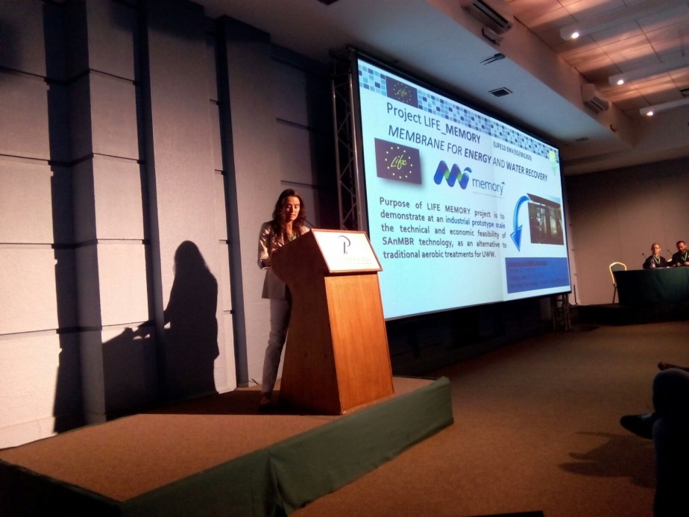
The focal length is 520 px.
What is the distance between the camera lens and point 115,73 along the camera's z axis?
308 centimetres

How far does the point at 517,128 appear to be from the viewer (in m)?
6.75

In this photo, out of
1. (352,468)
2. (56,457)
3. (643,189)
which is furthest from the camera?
(643,189)

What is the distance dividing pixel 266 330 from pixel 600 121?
642 cm

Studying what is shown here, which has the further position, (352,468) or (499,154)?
(499,154)

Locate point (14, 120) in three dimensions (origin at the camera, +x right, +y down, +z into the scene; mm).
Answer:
(-1766, -738, 2805)

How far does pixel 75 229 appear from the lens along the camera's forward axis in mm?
3016

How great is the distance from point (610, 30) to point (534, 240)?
2.55 m

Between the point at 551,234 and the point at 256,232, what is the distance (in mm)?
5121

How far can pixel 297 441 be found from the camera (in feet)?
6.73

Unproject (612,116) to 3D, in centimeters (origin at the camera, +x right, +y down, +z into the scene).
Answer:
(430, -227, 841)

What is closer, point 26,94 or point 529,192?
point 26,94

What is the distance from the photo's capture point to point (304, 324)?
2.54 m

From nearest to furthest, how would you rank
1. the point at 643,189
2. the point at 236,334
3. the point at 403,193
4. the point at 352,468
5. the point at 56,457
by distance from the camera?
the point at 56,457, the point at 352,468, the point at 236,334, the point at 403,193, the point at 643,189

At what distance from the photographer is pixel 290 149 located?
4.23 meters

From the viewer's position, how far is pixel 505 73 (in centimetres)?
546

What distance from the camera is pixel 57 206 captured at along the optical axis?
117 inches

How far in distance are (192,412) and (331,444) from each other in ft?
2.96

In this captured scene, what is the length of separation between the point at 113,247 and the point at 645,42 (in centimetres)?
645

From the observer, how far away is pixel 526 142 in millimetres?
6992

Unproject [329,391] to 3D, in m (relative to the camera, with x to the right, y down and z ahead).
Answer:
(-0.07, 0.61, 2.42)

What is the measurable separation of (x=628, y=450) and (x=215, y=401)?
7.12 ft
